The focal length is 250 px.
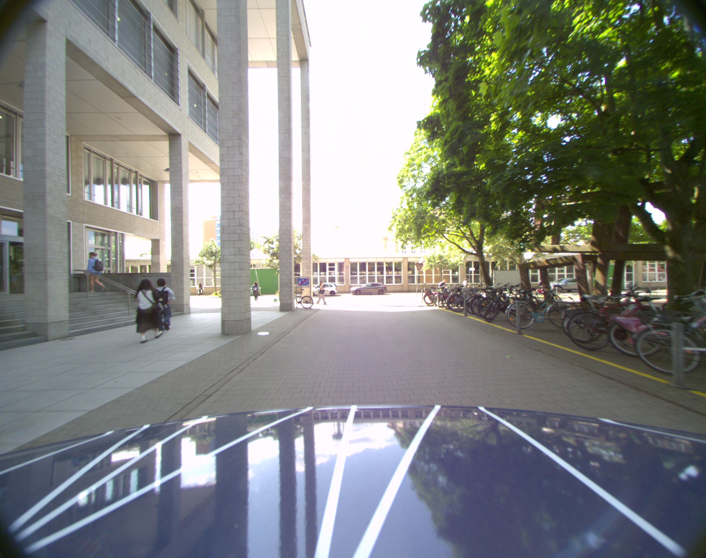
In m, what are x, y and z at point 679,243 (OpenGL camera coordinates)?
(7.43, 0.88, -5.67)

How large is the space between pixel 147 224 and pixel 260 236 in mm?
12908

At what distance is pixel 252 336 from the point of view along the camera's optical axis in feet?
23.8

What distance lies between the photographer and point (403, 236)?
700 inches

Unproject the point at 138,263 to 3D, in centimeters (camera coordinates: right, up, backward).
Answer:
(-2856, 245, -3286)

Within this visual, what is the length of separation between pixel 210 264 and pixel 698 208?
39395 mm

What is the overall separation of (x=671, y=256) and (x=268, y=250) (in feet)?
94.8

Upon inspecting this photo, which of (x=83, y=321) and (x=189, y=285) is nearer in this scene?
(x=83, y=321)

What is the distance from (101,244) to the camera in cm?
1441

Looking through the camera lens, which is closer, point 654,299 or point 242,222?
point 654,299

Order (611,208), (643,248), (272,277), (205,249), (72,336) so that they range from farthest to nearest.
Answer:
(272,277)
(205,249)
(643,248)
(72,336)
(611,208)

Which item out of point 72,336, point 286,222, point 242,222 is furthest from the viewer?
point 286,222

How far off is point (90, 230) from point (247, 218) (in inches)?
511

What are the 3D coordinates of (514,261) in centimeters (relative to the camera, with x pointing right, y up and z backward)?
(1932, 244, -2994)

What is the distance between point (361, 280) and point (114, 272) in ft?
80.2

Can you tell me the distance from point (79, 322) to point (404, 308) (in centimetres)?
1307

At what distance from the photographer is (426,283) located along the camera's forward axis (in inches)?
1308

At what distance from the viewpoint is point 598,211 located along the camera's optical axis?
14.9ft

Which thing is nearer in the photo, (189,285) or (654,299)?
(654,299)

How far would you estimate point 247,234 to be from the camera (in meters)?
7.23

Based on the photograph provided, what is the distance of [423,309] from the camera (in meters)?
12.9

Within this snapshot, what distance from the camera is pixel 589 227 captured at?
13.8 ft

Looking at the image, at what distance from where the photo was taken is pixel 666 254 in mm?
5842
